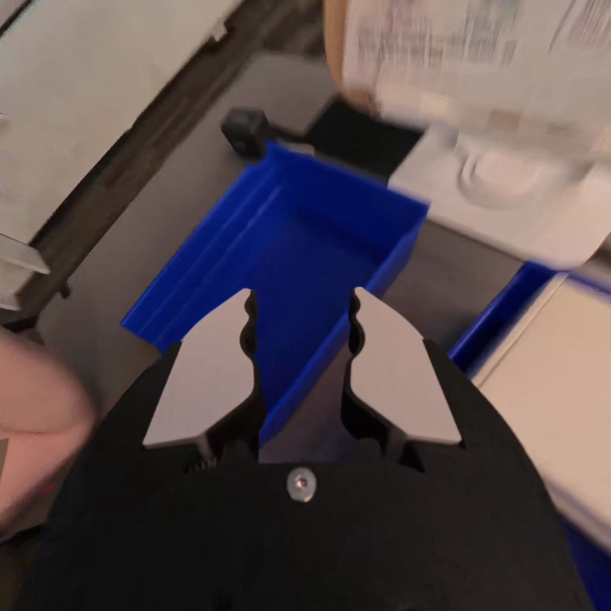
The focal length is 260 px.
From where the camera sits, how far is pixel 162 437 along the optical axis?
62 millimetres

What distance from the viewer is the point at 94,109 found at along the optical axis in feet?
6.406

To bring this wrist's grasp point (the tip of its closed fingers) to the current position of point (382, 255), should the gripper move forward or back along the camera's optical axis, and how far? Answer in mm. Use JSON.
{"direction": "forward", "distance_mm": 177}

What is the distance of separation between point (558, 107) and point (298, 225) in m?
0.279

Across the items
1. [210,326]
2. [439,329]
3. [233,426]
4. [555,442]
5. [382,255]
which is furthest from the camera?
[382,255]

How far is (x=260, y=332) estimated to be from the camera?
34.7 cm

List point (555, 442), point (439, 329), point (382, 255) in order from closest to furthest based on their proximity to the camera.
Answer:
point (555, 442)
point (439, 329)
point (382, 255)

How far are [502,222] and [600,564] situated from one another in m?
0.298

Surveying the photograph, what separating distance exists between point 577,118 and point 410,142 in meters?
0.241

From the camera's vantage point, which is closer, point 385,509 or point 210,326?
point 385,509

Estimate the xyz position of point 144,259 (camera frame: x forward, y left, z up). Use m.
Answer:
(0.478, 0.299, 0.086)

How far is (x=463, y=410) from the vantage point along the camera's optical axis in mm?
68

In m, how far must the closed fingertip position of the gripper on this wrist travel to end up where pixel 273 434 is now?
0.205

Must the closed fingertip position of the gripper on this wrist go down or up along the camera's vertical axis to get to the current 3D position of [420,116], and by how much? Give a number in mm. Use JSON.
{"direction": "up", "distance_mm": 139}

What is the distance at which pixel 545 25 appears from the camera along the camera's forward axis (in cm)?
14.2

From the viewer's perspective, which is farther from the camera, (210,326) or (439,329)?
(439,329)

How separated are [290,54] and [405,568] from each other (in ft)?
8.264

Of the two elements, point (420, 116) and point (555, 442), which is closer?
point (555, 442)

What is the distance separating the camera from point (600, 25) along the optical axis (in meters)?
0.130

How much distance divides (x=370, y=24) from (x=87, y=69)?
8.938 ft

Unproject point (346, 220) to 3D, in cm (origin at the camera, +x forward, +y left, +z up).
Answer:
(32.7, -5.2, 10.9)

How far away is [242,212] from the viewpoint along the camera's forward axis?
33.0 cm

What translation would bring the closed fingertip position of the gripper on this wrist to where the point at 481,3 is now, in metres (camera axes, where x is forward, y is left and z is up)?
(0.008, -0.107, 0.174)

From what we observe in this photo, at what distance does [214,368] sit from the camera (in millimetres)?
81

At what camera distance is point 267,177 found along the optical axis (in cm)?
32.6

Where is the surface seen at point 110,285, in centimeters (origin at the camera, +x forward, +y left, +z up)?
(48.8, 37.0, 3.8)

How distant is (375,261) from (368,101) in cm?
16.1
